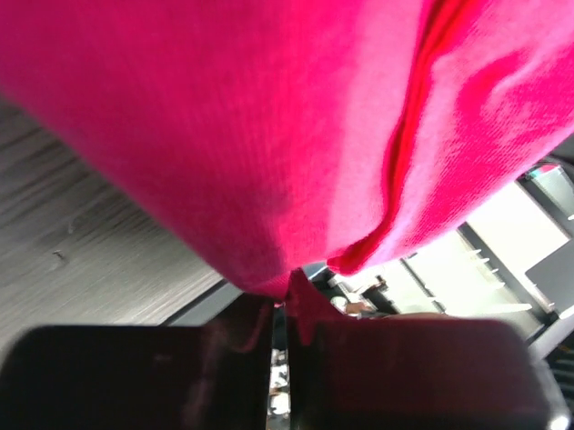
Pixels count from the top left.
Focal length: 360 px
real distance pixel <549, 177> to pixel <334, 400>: 4557 millimetres
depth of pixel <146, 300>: 126 millimetres
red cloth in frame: true
